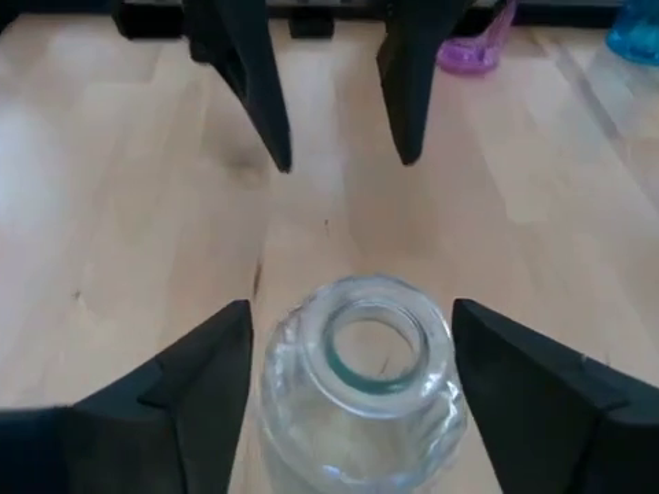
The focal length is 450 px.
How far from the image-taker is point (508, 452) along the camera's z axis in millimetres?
84

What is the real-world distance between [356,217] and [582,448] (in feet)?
0.649

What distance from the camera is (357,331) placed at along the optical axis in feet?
0.688

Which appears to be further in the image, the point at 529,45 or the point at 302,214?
the point at 529,45

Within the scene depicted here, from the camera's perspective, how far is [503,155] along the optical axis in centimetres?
30.0

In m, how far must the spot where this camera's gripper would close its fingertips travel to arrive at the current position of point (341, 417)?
0.036

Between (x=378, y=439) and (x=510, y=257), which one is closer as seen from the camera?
(x=378, y=439)

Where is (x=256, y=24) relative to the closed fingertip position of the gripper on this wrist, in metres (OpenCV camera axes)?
(-0.033, -0.102, 0.057)

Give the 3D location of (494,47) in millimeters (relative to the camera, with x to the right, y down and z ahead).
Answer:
(130, -157, 356)

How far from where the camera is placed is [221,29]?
0.180m

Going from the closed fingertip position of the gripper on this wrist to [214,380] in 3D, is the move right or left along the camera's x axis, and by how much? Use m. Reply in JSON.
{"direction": "left", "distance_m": 0.024}

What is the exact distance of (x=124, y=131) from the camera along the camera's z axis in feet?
0.959

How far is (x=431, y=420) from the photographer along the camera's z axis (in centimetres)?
13.4

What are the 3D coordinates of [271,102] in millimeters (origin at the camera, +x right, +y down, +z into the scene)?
(-22, -55, 170)

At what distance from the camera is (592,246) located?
25.5 cm

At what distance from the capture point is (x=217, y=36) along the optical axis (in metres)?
0.184

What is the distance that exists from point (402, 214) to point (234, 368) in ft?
0.633

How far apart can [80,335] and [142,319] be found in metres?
0.028

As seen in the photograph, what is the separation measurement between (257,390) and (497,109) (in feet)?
0.874

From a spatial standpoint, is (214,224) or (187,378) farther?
(214,224)

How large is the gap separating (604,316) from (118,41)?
39.9 centimetres

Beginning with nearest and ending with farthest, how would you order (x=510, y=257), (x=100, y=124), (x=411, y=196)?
1. (x=510, y=257)
2. (x=411, y=196)
3. (x=100, y=124)

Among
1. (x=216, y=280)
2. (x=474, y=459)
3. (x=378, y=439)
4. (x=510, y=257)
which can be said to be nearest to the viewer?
(x=378, y=439)

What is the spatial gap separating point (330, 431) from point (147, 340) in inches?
4.35

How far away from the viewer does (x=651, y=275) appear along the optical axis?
245 mm

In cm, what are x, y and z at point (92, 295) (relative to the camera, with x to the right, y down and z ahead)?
(-11.6, 2.4, 21.3)

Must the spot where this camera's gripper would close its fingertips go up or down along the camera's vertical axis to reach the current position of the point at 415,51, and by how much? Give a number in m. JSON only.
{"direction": "up", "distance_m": 0.097}
